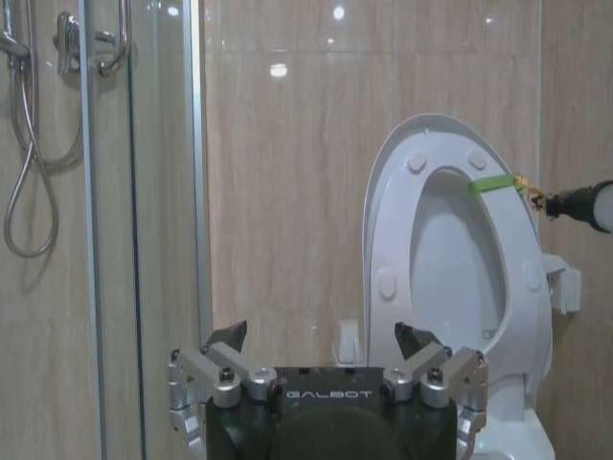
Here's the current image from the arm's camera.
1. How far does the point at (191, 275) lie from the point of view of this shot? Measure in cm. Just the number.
91.0
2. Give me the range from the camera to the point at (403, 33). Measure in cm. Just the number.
96.3
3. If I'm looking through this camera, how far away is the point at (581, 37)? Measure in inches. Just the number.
33.7
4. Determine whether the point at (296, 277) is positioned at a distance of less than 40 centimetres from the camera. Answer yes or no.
No.
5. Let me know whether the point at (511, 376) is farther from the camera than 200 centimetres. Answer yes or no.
No.
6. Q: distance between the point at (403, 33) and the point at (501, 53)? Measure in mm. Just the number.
320
